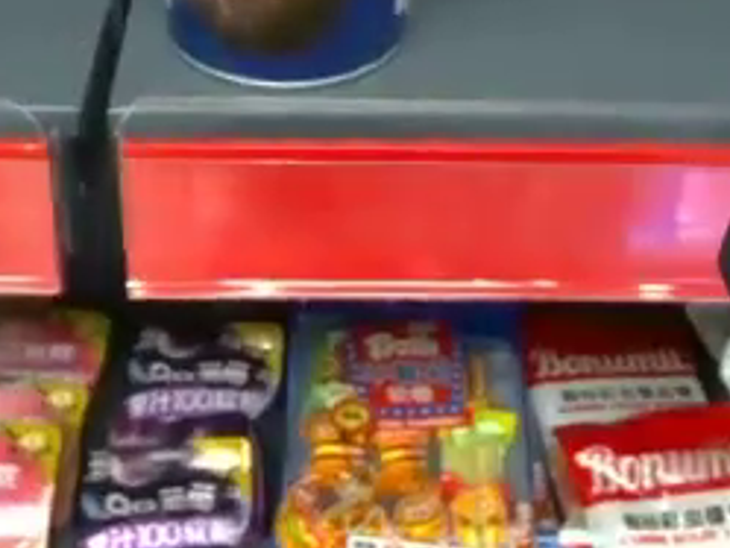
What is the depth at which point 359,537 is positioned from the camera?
22.02 inches

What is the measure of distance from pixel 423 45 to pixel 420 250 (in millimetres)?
57

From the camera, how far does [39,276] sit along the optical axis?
239mm

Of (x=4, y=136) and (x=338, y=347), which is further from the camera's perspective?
(x=338, y=347)

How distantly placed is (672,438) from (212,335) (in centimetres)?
30.6

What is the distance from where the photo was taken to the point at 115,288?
0.243 meters

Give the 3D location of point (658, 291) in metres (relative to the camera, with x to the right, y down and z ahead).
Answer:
(0.072, 0.005, 0.248)

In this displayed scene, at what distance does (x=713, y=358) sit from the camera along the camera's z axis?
2.195 ft

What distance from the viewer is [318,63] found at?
23.7cm

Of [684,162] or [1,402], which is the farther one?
[1,402]

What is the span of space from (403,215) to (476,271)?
23 millimetres

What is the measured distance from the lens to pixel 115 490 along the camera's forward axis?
23.05 inches

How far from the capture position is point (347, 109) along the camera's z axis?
235 mm

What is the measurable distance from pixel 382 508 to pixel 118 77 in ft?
1.270

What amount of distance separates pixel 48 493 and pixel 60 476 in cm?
1.8

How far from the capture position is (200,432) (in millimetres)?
614

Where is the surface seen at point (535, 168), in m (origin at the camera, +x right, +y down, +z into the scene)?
(0.040, -0.025, 0.236)

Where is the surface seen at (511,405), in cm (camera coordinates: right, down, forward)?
(9.2, 8.7, 63.0)

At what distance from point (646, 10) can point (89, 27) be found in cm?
15.3

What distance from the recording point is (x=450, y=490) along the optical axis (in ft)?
1.916

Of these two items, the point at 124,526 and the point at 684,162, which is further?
the point at 124,526
